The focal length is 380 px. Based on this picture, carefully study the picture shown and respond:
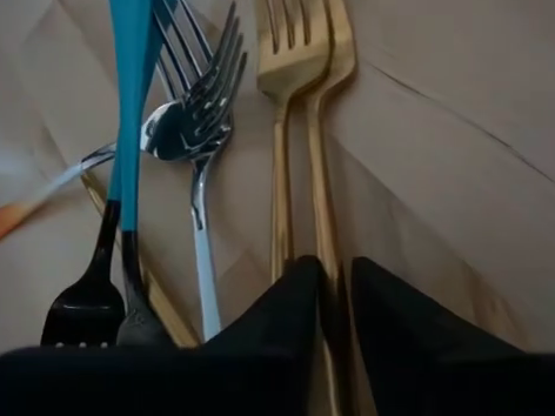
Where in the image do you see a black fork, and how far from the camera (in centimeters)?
(86, 308), 12.6 centimeters

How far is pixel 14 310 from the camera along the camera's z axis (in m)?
0.177

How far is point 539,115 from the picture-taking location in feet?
0.302

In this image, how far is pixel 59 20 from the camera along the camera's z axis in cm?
20.7

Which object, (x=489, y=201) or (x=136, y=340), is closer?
(x=489, y=201)

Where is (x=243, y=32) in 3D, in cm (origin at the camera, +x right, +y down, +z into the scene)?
(-1.2, -6.2, 13.6)

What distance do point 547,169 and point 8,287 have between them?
0.712 feet

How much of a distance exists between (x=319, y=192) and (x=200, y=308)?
5.4cm

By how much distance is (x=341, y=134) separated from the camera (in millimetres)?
115

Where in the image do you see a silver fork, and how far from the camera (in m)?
(204, 173), 0.131 m

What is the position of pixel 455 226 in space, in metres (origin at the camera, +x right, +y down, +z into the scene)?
(0.047, 0.005, 0.097)

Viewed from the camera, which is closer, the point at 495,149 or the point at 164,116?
the point at 495,149

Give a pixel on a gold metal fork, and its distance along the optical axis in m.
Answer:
[316, 138], 0.112 m

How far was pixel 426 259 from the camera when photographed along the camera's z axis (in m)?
0.099

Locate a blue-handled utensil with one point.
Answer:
(128,102)

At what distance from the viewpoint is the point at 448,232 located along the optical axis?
9.7 cm

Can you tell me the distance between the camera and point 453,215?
9.8 cm

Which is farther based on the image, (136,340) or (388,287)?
(136,340)

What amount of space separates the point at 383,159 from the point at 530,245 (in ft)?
0.145

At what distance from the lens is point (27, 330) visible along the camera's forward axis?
0.561ft

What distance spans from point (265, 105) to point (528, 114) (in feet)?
0.253
